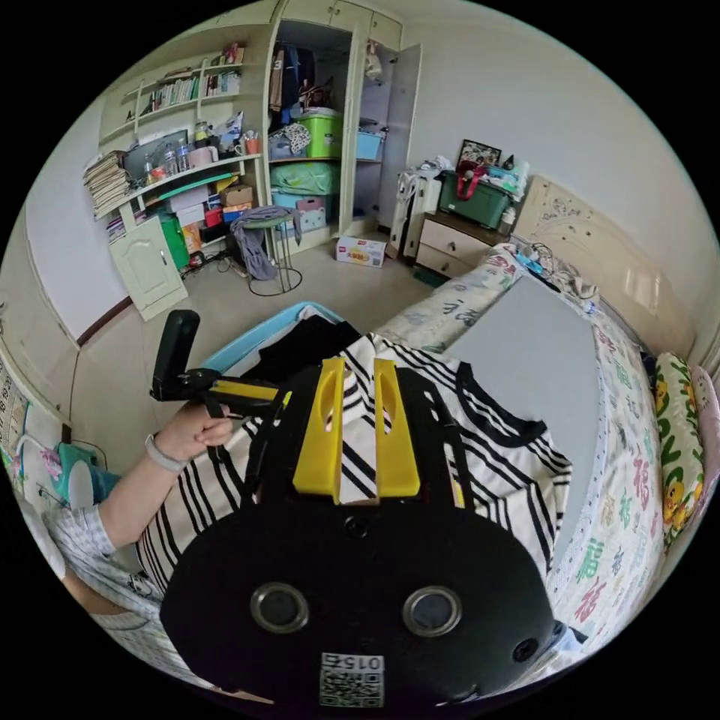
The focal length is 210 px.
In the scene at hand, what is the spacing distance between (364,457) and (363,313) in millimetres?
1035

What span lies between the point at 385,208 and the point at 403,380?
7.863 feet

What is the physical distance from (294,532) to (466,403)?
34.4 cm

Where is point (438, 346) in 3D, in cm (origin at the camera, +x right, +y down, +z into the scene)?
(16.8, -3.7, 43.4)

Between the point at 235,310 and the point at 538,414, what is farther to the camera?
the point at 235,310

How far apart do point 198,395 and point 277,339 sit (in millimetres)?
556

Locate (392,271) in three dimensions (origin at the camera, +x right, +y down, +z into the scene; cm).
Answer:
(25.2, -70.6, 153.0)

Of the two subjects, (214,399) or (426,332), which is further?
(426,332)

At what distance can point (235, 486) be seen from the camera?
22.2 cm

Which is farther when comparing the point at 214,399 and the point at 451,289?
the point at 451,289

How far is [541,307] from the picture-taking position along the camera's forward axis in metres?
0.611

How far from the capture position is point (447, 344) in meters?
0.440

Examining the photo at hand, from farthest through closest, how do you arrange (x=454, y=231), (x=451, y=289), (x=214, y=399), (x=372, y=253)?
(x=372, y=253), (x=454, y=231), (x=451, y=289), (x=214, y=399)

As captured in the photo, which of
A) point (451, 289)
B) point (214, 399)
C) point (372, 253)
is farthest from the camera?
point (372, 253)

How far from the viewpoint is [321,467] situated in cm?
6.3

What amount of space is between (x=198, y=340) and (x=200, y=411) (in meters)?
1.108

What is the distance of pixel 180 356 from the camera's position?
170mm

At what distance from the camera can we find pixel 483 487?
238 mm

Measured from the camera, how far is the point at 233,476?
23.1cm

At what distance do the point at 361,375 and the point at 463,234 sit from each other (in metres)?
1.281

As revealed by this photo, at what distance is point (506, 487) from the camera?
0.236m

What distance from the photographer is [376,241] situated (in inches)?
57.21

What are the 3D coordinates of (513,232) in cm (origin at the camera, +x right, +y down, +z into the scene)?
(114.3, -97.0, 114.1)
